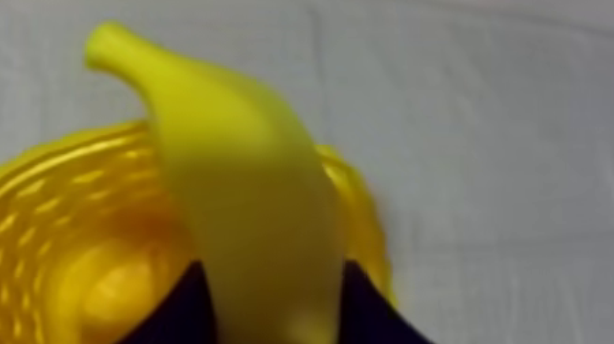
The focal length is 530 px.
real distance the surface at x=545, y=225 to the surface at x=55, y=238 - 12.6 inches
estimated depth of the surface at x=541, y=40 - 16.5 inches
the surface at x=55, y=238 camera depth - 9.2 inches
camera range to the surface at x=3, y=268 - 7.8 inches
